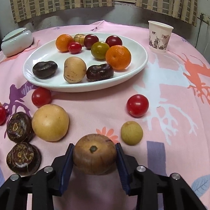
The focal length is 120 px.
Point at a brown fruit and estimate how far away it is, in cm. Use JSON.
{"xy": [95, 153], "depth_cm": 9.8}
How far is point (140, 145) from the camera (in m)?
0.129
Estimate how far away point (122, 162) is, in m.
0.091
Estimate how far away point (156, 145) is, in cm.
12.7
